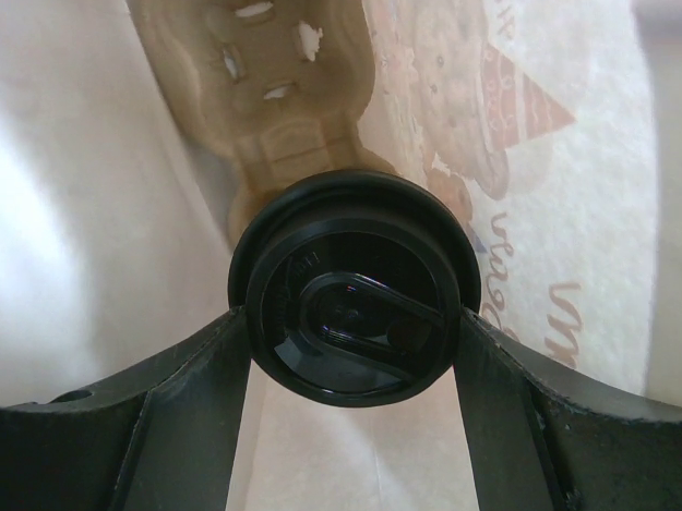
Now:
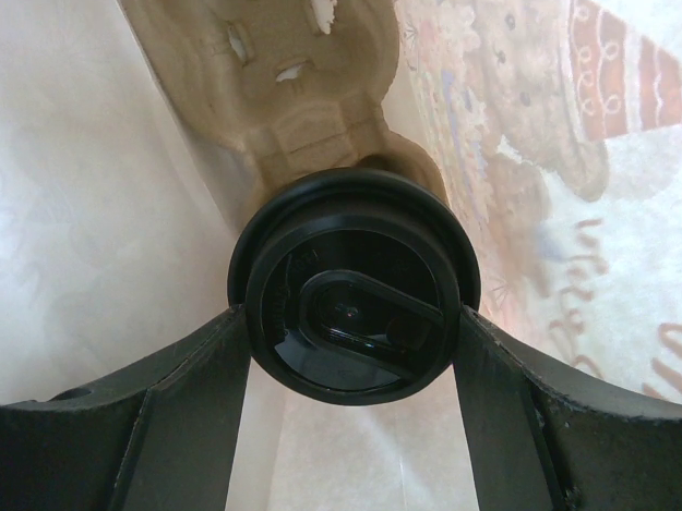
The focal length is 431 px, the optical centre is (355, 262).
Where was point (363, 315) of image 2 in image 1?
moved
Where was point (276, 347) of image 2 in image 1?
moved
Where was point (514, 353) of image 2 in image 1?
on the gripper
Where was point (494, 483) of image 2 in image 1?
on the gripper
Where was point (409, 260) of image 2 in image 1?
moved
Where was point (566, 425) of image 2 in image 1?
on the gripper
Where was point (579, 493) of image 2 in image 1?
on the gripper
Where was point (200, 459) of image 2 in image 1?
on the gripper
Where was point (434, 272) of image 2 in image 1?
moved
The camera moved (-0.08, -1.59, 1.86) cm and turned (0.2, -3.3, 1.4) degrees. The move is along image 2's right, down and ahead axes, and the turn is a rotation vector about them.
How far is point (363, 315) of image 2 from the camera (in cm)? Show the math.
Match in image 1: it moved, so can't triangulate
Depth by eye ~ 13.9 cm
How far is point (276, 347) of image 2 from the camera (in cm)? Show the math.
Match in image 1: it moved, so can't triangulate
Depth by eye ~ 14.5 cm
